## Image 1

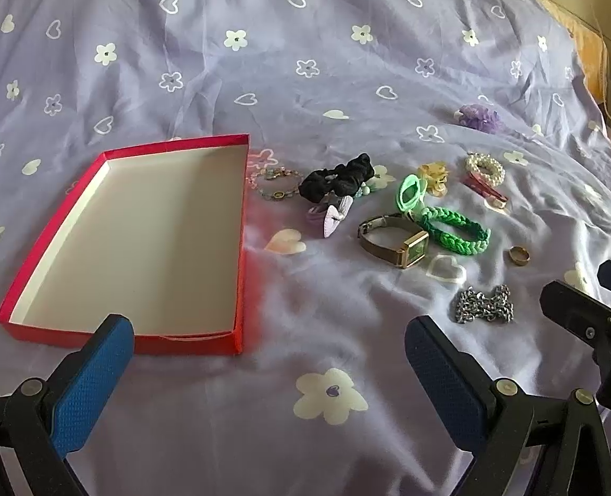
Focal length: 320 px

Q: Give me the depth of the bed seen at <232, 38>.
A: From the lens, the bed seen at <232, 38> is about 479 millimeters away.
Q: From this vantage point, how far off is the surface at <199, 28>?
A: Judging by eye, the surface at <199, 28> is 448 millimeters from the camera.
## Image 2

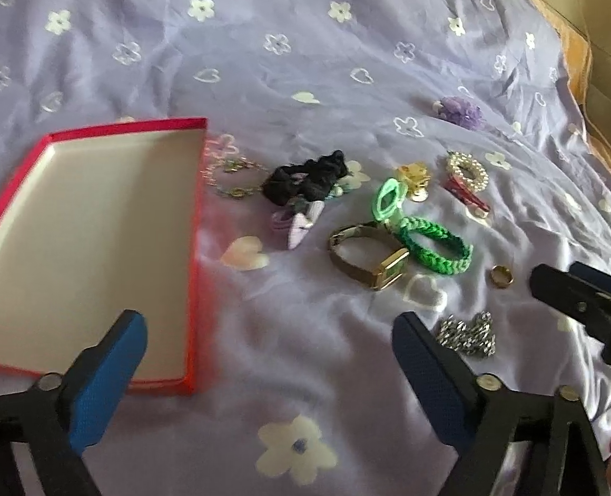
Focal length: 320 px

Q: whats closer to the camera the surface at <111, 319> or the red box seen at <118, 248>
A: Of the surface at <111, 319> and the red box seen at <118, 248>, the lower depth value goes to the surface at <111, 319>.
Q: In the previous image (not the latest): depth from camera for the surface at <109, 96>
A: The range from the camera to the surface at <109, 96> is 436 millimeters.
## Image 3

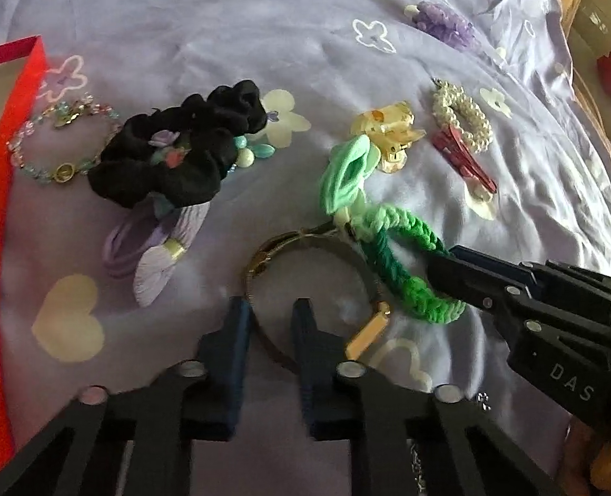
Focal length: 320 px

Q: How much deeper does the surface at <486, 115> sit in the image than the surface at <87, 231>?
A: The additional distance from the camera to the surface at <486, 115>, beyond the surface at <87, 231>, is 123 millimeters.
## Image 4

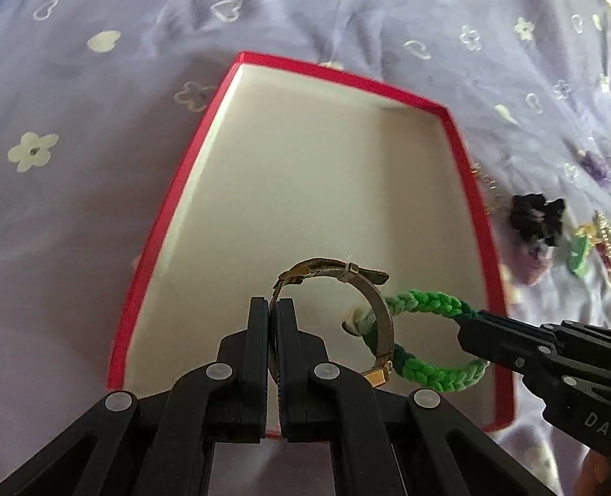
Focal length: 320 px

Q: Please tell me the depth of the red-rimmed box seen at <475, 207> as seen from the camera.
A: Relative to the camera, the red-rimmed box seen at <475, 207> sits at a depth of 227 millimeters.
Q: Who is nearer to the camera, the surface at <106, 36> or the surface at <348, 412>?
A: Checking the surface at <106, 36> against the surface at <348, 412>, the one with less depth is the surface at <348, 412>.
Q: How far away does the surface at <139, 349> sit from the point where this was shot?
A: The estimated depth of the surface at <139, 349> from the camera is 138 millimeters.
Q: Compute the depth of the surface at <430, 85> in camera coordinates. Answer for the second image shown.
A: In camera coordinates, the surface at <430, 85> has a depth of 505 millimeters.
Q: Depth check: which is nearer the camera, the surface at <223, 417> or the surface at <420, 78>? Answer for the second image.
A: Of the surface at <420, 78> and the surface at <223, 417>, the one nearer the lens is the surface at <223, 417>.
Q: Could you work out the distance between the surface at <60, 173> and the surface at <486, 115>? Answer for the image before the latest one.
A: The vector from the surface at <60, 173> to the surface at <486, 115> has a length of 319 millimeters.
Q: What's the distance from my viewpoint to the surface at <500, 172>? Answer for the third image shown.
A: Seen from the camera, the surface at <500, 172> lies at a depth of 216 millimeters.
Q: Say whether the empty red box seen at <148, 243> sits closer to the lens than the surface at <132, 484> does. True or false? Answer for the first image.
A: false
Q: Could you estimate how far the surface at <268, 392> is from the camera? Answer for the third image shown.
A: Judging by eye, the surface at <268, 392> is 115 millimeters from the camera.
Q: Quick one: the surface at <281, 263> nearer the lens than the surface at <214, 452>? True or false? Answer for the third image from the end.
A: false
